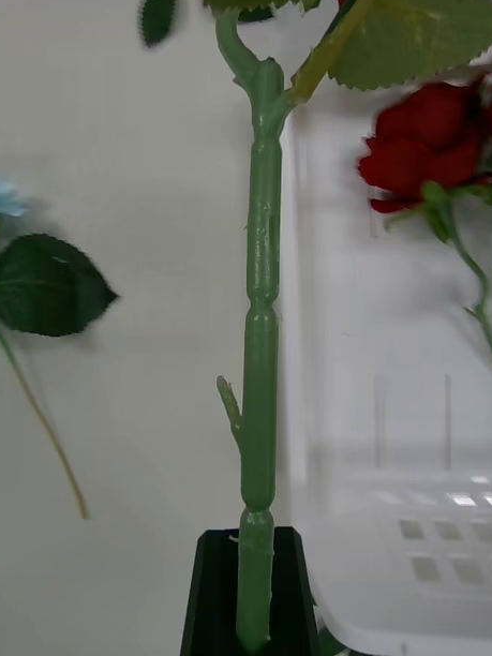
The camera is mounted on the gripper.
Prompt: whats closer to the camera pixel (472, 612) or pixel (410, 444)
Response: Pixel (472, 612) sits closer.

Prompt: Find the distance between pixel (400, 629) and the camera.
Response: That's 22.6 cm.

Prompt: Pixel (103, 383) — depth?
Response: Around 36.4 cm.

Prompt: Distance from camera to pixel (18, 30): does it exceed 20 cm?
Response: yes

